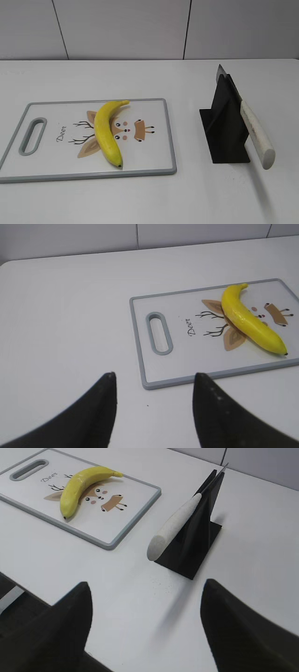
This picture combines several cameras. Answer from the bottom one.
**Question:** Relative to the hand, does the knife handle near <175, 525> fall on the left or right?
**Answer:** right

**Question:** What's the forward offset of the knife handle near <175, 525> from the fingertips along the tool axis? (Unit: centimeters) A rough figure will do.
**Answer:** 16

